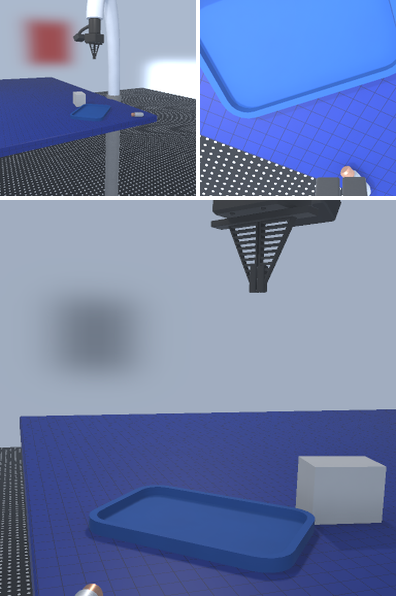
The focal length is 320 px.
What is the true 3D distance from the tray at 293,35 to point 227,98?
102 millimetres

What is the true 3D distance from point 297,44 to point 239,127?
128 millimetres

What is the true 3D distance from point 279,180 to point 242,164?
195 millimetres

What is the true 3D distance from point 306,139 to point 312,71?
91 millimetres

Estimate depth: point 239,127.
388 millimetres

